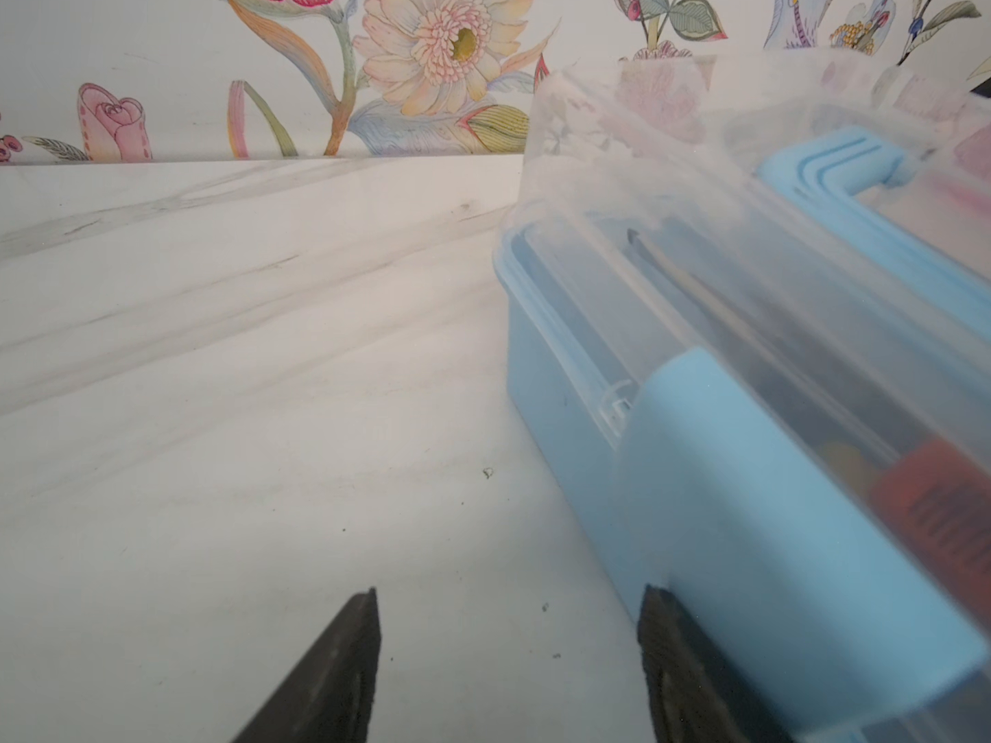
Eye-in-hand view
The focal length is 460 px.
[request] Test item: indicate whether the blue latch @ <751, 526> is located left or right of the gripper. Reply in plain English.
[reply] Aligning the TCP with the blue latch @ <751, 526> requires a shift to the right.
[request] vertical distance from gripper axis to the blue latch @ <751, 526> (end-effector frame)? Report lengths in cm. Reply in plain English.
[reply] For the arm to point straight at the blue latch @ <751, 526>, its up/down shift in the gripper's own frame is 4.0 cm up.
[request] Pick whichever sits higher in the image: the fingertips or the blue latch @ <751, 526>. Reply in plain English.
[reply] In the image, the blue latch @ <751, 526> appears higher than the fingertips.
